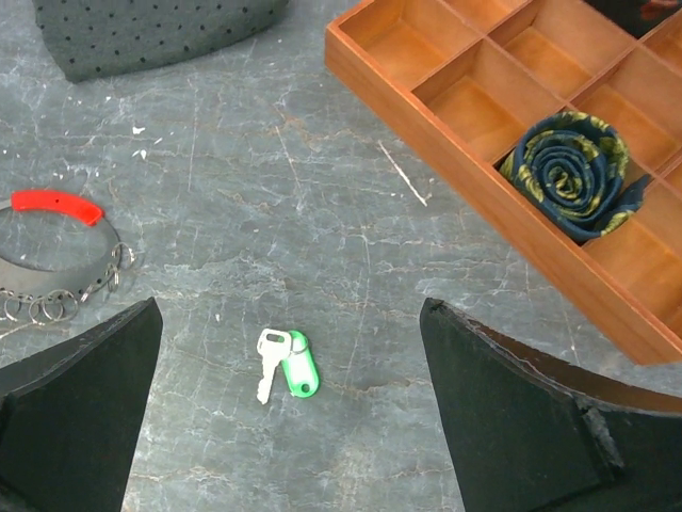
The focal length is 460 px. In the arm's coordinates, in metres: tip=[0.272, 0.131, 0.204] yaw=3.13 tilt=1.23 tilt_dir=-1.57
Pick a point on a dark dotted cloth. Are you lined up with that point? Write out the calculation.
Dark dotted cloth: at (110, 37)
Spot straight below the gripper: (302, 369)
Error right in the picture ≈ -0.170 m
Error up in the picture ≈ 0.288 m
Picture right, in the arm's axes = (cos(yaw), sin(yaw)) = (cos(3.13), sin(3.13)) = (-1.000, 0.012)
Picture up, in the arm's axes = (-sin(yaw), cos(yaw)) = (-0.012, -1.000)
Move = error right * picture right + error up * picture up = -0.170 * (-1.000, 0.012) + 0.288 * (-0.012, -1.000) = (0.167, -0.290) m
Goal = tip + move = (0.272, 0.131) + (0.167, -0.290) = (0.439, -0.159) m
Distance to move = sqrt(0.167^2 + (-0.290)^2) = 0.335 m
Lined up (within 0.02 m)? 0.335 >= 0.02, so no
